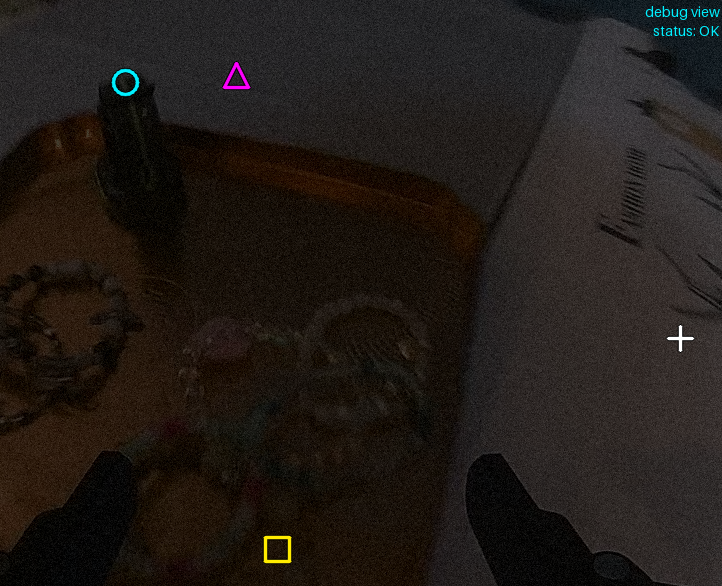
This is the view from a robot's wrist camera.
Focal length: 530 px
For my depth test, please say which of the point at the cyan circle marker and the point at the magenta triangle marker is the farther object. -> I'd go with the point at the magenta triangle marker.
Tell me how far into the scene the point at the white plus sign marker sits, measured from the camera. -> Maybe 22.3 cm.
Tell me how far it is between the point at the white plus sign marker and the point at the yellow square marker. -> Roughly 20.6 cm.
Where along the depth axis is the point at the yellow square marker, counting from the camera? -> I'd estimate 14.3 cm.
